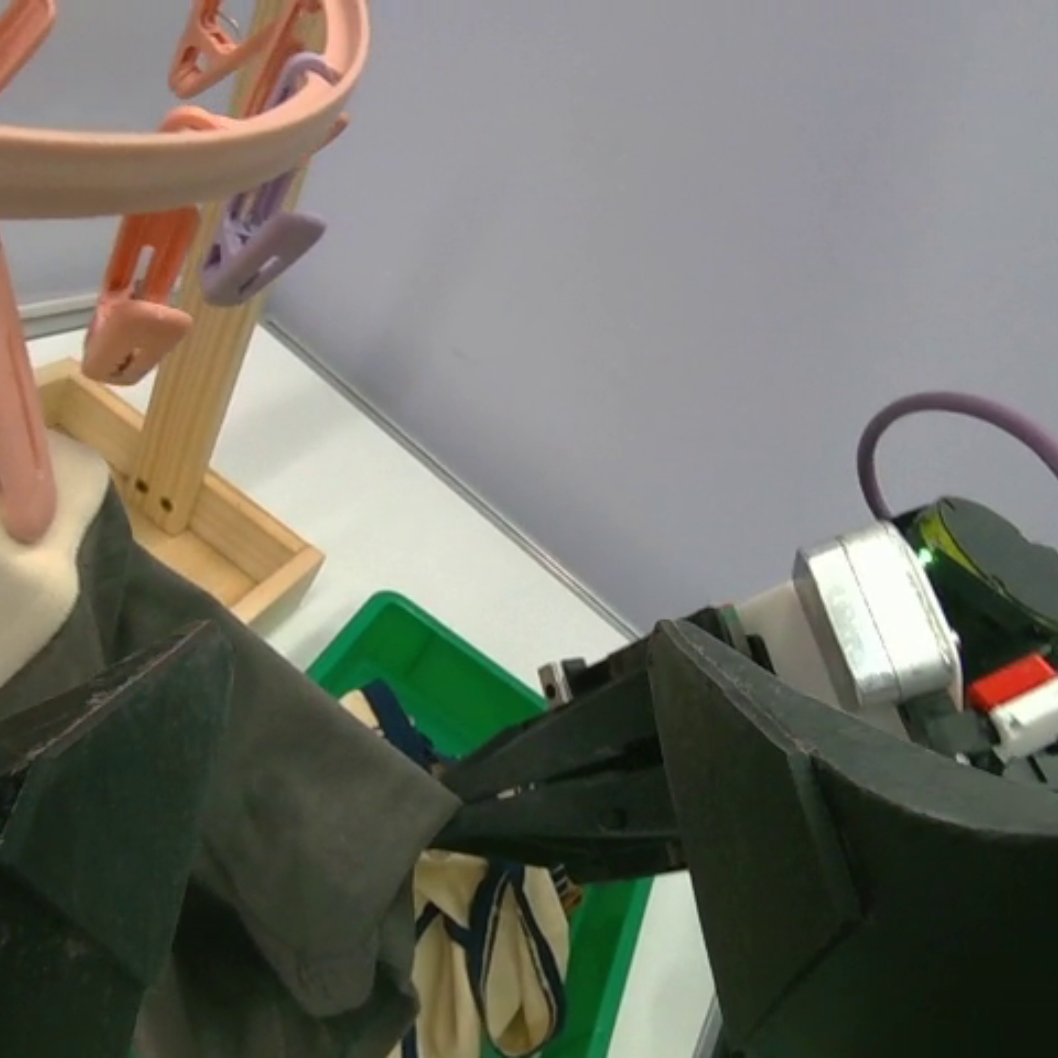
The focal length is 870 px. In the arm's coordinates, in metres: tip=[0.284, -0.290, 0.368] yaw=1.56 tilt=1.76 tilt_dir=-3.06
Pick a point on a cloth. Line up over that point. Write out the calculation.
Cloth: at (247, 816)
Where the gripper would land: (209, 985)
Error right in the image ≈ -0.006 m (measured in the arm's xy plane; from this camera angle, the point appears right of the landing spot)
Error up in the image ≈ 0.027 m
Image right, in the arm's axes = (cos(yaw), sin(yaw)) = (cos(1.56), sin(1.56)) = (0.011, 1.000)
Image up, in the arm's axes = (-sin(yaw), cos(yaw)) = (-1.000, 0.011)
Move = error right × image right + error up × image up = -0.006 × (0.011, 1.000) + 0.027 × (-1.000, 0.011) = (-0.027, -0.006) m
New position = tip + move = (0.284, -0.290) + (-0.027, -0.006) = (0.257, -0.296) m
Distance to move = √((-0.027)² + (-0.006)²) = 0.028 m
Already lined up (within 0.02 m)? 0.028 ≥ 0.02, so no
